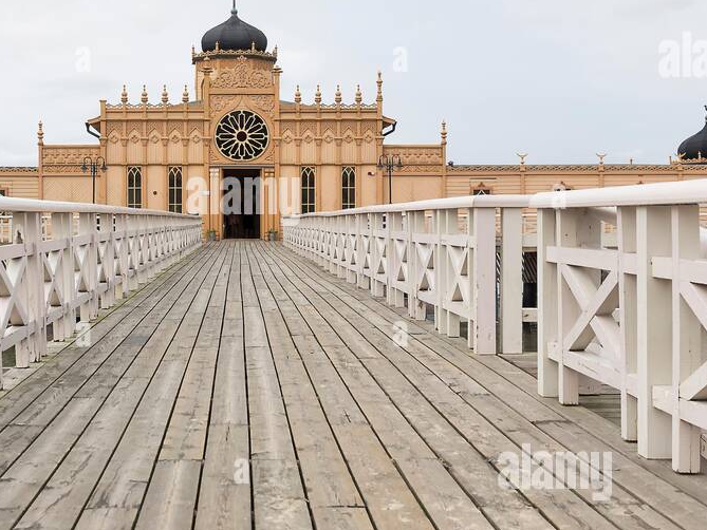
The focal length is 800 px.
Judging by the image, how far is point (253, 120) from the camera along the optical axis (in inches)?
1786

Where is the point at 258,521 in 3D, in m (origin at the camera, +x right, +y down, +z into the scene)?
(-0.38, 1.01, 3.13)

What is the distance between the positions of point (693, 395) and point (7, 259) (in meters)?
4.42

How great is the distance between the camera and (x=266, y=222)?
44613 mm

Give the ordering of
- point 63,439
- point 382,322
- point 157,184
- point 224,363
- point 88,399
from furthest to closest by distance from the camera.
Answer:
point 157,184, point 382,322, point 224,363, point 88,399, point 63,439

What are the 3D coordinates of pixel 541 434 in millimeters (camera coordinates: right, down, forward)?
(1017, 932, 4607)

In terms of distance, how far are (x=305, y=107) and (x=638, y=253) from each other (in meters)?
42.7

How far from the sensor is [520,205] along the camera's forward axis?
660 cm

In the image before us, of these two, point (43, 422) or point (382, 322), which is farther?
point (382, 322)

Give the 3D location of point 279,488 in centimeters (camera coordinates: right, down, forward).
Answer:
(-33, 98, 352)

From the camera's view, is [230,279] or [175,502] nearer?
[175,502]

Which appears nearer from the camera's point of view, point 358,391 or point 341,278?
point 358,391

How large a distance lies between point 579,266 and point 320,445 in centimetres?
207

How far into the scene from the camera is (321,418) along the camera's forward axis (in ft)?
15.7

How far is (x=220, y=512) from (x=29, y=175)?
158 feet

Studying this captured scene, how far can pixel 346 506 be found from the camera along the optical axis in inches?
131

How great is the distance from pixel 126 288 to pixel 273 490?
9.04 m

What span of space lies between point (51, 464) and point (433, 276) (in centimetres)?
554

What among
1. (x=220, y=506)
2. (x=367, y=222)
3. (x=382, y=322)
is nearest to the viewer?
(x=220, y=506)

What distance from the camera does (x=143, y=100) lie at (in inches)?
1780

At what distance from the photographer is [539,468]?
394 centimetres

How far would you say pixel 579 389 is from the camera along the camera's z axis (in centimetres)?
555

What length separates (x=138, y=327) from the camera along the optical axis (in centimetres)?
841
